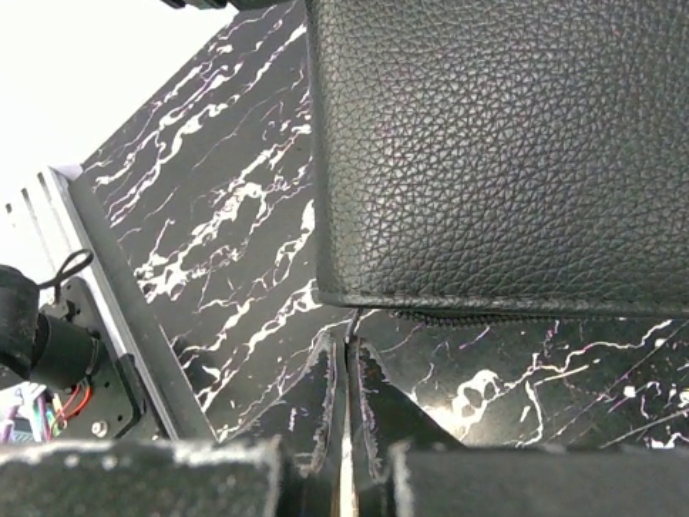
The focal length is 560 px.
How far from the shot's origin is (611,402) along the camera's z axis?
33.9 centimetres

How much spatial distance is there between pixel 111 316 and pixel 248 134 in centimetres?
23.1

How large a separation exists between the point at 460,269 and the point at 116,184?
0.61 metres

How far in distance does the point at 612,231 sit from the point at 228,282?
43.7cm

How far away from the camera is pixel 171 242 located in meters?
0.57

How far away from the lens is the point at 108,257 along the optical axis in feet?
1.99

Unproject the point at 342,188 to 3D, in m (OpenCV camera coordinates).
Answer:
(0.000, -0.016, 0.131)

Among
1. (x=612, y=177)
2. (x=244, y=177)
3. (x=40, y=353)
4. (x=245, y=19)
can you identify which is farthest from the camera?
(x=245, y=19)

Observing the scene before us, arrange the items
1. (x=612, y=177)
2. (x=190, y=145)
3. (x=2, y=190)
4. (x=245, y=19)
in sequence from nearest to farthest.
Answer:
(x=612, y=177)
(x=190, y=145)
(x=245, y=19)
(x=2, y=190)

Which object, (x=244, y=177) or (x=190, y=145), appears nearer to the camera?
(x=244, y=177)

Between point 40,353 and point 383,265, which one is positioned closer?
point 383,265

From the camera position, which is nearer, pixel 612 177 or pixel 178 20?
pixel 612 177

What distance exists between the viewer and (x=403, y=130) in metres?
0.12

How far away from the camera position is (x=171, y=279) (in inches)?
21.65

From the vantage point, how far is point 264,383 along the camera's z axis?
454mm

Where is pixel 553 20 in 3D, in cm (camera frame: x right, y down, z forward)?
(4.2, -4.8, 11.3)

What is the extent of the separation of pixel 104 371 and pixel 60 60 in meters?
0.38

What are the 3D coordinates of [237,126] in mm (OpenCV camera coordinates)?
(-114, -140, 599)

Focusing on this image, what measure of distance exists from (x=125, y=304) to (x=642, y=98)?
21.33 inches

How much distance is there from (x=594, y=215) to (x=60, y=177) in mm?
747

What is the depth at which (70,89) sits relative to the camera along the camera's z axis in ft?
2.24

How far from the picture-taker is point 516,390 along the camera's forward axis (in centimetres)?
36.7

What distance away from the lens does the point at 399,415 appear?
0.295 ft
